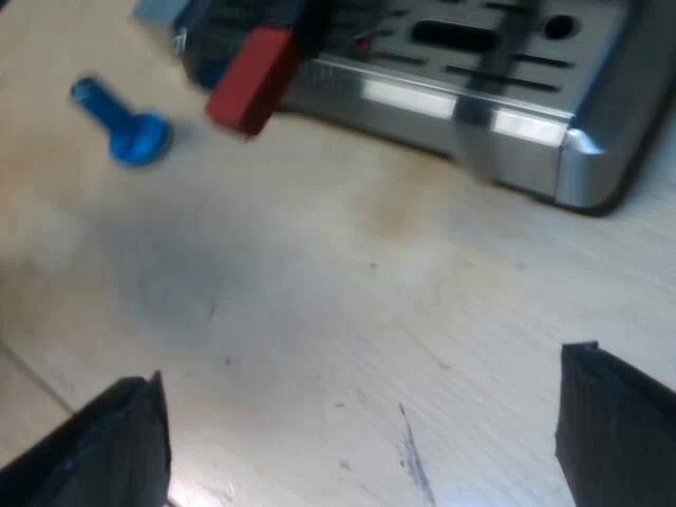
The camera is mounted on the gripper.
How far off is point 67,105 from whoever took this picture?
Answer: 56.7 cm
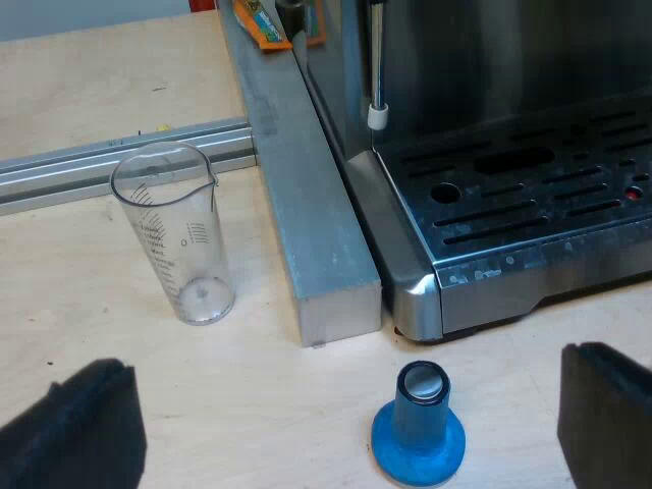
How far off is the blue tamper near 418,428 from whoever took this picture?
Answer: 30.0 cm
